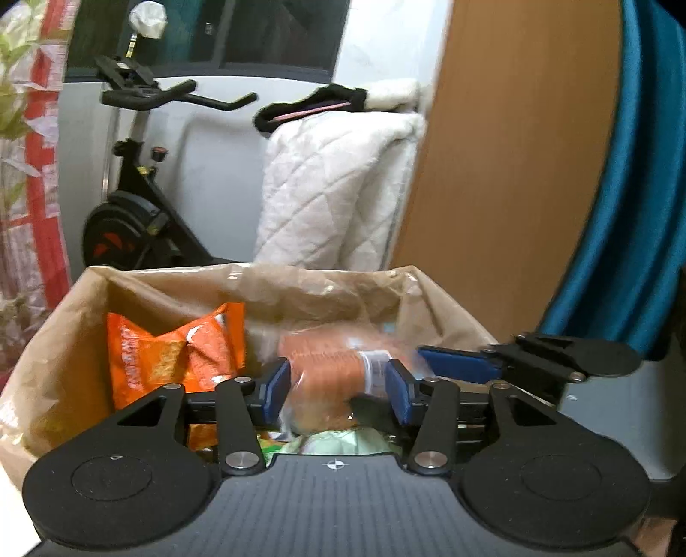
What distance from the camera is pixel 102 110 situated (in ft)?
3.064

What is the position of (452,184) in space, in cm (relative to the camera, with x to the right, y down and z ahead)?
(17.4, -16.2, 46.1)

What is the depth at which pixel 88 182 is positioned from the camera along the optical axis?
100.8 centimetres

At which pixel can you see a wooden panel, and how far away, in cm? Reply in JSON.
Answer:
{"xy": [506, 150], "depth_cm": 42.2}

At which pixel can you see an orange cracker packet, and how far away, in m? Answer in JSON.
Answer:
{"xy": [330, 364], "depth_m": 0.153}

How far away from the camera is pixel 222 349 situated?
0.761 feet

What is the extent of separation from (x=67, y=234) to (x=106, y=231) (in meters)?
0.295

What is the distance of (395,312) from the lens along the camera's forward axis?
32.6 centimetres

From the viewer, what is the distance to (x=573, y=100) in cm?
35.8

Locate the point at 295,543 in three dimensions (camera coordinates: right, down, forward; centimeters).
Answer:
(-0.7, 4.0, 3.8)

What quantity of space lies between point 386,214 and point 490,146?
11.35 inches

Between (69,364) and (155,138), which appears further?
(155,138)

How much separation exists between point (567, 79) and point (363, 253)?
55.9cm

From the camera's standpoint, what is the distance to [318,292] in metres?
0.292

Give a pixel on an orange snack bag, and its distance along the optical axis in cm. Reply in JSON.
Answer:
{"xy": [171, 355], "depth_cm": 20.5}

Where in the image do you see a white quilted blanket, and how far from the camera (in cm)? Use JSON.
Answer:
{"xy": [335, 188], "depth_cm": 60.5}

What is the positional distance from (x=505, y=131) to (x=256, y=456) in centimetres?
52.6

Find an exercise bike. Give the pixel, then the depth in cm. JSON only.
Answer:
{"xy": [128, 214], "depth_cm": 86.8}

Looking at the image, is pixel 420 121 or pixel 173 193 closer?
pixel 420 121

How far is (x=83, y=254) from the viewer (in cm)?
99.0

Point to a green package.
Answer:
(338, 441)

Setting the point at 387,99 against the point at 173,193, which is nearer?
the point at 387,99

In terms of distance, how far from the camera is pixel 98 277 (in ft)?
0.673
